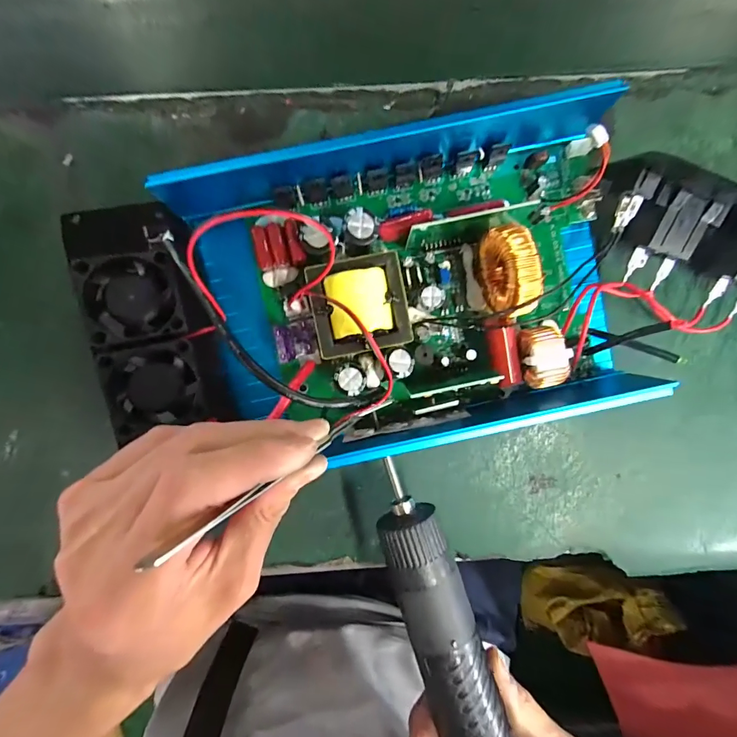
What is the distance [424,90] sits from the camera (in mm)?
225

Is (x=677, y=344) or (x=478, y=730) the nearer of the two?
(x=478, y=730)

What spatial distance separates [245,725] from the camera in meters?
0.297

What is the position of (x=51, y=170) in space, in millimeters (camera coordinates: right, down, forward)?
(-178, -111, 220)

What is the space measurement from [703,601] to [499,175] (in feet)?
3.119

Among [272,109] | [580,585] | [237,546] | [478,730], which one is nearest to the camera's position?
[237,546]

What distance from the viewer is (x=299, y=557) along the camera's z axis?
23.8 centimetres

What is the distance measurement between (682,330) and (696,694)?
0.931 m

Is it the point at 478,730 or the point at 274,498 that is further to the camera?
the point at 478,730

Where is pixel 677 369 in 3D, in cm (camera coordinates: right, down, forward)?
(18.9, 0.1, 23.9)

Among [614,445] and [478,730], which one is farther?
[614,445]

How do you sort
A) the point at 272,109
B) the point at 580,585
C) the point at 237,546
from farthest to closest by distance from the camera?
the point at 580,585
the point at 272,109
the point at 237,546

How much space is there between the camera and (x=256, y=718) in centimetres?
30.0

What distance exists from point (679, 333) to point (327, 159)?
0.227 meters

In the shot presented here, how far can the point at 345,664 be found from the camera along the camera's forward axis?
32.1cm

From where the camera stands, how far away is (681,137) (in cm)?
22.5

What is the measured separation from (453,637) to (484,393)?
0.119m

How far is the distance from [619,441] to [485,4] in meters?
1.019

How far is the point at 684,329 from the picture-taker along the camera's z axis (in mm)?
226

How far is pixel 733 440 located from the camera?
9.32 inches

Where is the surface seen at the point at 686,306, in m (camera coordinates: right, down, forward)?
(0.187, -0.036, 0.231)

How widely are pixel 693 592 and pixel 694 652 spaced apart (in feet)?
0.368

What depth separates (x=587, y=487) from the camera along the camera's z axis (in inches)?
9.47
